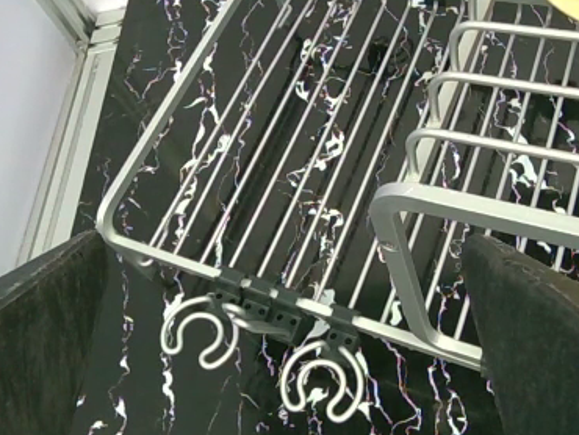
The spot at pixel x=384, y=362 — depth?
42.9 centimetres

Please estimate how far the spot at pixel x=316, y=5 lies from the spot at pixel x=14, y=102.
33.1 centimetres

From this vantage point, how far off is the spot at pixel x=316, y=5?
61.9 centimetres

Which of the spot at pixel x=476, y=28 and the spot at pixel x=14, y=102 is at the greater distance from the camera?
The spot at pixel x=14, y=102

